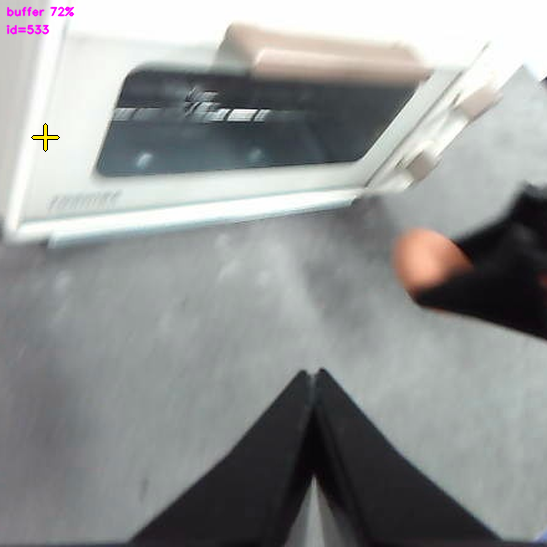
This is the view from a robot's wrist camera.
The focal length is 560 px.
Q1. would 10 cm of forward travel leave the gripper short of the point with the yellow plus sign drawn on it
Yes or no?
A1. yes

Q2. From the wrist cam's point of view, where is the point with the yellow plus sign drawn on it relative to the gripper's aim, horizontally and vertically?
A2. 13.2 cm left / 2.5 cm up

